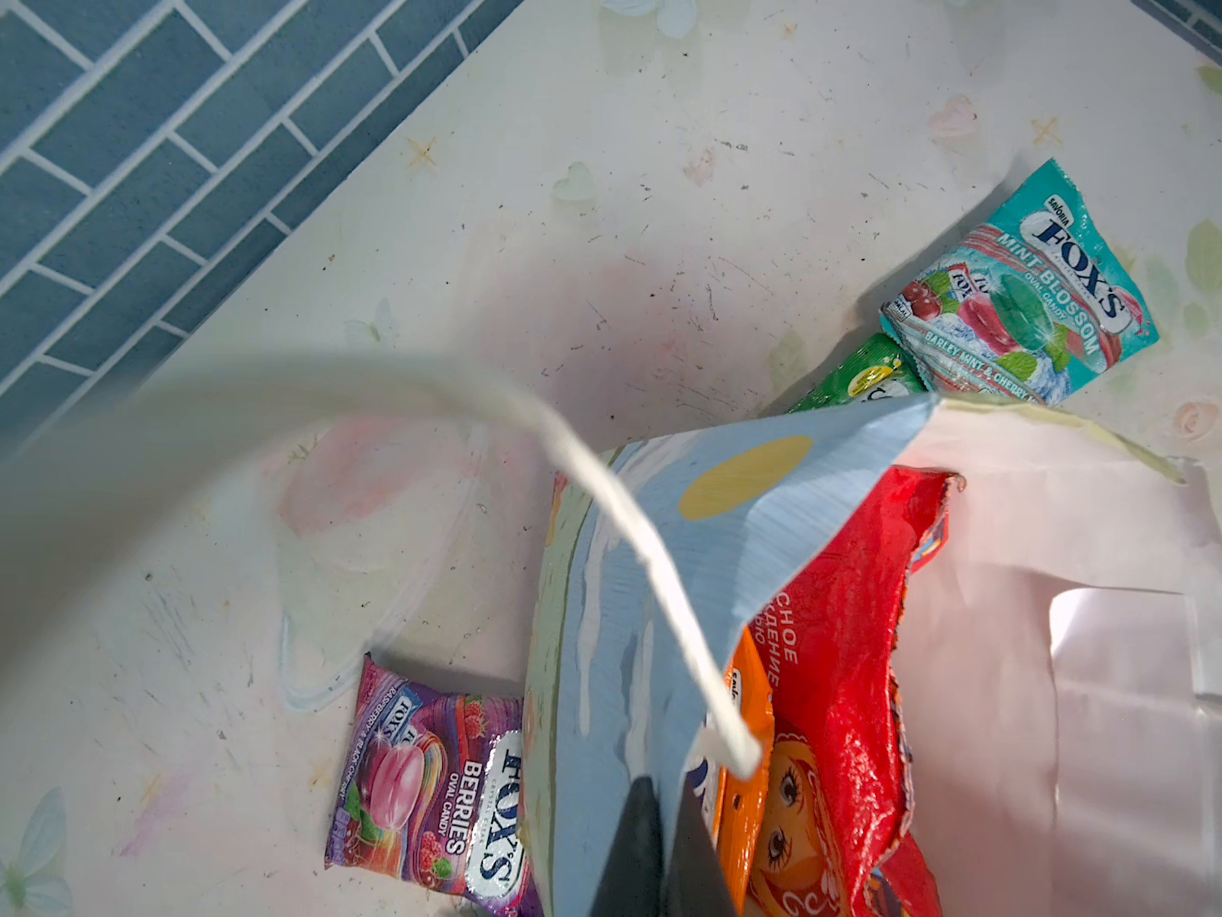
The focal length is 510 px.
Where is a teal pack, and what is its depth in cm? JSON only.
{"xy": [1025, 313], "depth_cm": 33.6}
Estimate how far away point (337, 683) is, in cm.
38.7
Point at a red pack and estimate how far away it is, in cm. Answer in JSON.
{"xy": [837, 816], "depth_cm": 17.7}
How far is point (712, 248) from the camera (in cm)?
40.1
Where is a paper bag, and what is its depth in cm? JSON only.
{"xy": [1076, 619], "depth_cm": 18.1}
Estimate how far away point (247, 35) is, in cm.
35.0
